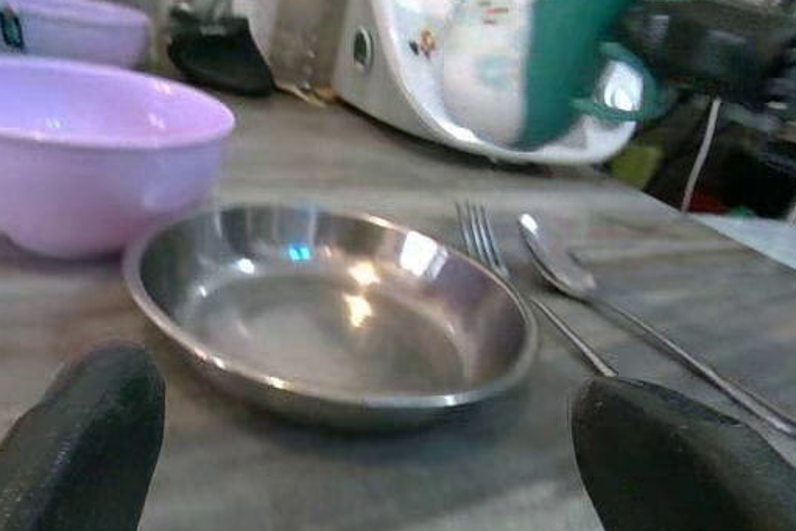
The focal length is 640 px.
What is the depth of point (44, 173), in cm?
23.4
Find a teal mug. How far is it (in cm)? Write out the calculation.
Position in the image: (528, 47)
Opposite edges: (441, 63), (641, 63)
Apparent size = 641 - 441 = 200 px
Actual size ≈ 8.5 cm
Distance = focal length * actual size / apparent size = 640 * 8.5 / 200 = 27.2 cm
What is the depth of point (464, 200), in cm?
48.6
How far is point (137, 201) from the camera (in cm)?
25.5
